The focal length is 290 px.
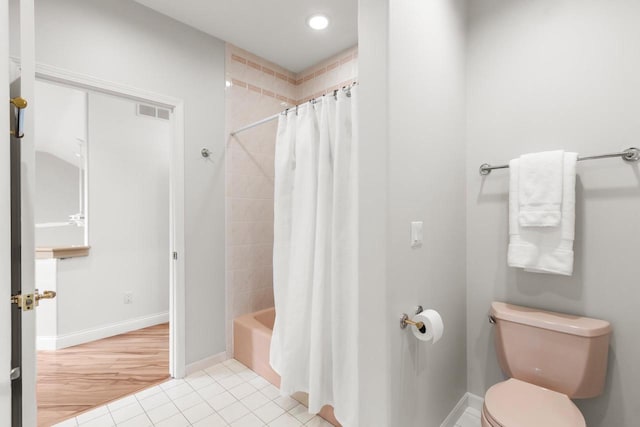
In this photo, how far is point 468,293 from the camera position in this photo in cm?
179

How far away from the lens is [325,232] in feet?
5.42

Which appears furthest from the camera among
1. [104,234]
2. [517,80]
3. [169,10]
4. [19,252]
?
[104,234]

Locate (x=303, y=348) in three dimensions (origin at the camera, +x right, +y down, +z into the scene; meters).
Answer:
(-0.10, 0.80, 1.75)

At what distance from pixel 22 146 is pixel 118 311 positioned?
2.70 meters

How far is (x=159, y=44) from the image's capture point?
2062 mm

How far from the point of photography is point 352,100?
5.00 ft

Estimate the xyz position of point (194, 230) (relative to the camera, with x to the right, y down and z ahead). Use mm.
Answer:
(-953, 129, 2234)

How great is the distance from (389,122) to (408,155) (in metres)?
0.19

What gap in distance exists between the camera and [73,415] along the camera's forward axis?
69.4 inches

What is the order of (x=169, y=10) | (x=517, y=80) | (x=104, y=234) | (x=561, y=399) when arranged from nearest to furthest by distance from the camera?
1. (x=561, y=399)
2. (x=517, y=80)
3. (x=169, y=10)
4. (x=104, y=234)

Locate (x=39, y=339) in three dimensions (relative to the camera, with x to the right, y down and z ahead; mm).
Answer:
(-2508, 1127, 2631)

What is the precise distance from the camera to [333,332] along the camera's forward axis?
61.6 inches

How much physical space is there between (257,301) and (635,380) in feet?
7.77

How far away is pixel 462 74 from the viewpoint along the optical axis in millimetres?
1727

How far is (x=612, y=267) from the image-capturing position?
134 cm

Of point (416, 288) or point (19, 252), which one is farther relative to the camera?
point (416, 288)

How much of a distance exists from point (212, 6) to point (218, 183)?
1223 mm

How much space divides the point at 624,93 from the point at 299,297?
72.8 inches

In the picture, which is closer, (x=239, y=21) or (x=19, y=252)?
(x=19, y=252)

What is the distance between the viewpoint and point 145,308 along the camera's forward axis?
323cm

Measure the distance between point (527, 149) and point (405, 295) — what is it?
41.4 inches
